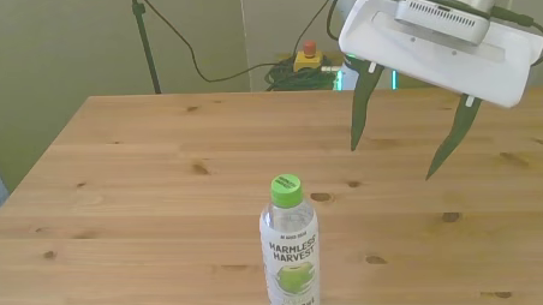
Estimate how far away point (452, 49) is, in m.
0.486
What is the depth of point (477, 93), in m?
0.480
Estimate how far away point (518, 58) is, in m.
0.467
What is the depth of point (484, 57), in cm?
47.7
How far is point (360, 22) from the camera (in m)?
0.514
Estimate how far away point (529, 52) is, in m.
0.465
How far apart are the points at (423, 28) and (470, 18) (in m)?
0.047
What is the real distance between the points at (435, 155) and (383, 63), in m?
0.113
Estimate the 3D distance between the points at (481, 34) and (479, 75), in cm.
4.2
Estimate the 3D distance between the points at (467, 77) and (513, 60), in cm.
4.6
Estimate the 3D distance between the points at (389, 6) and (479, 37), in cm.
9.8
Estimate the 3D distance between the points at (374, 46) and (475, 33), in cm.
10.3
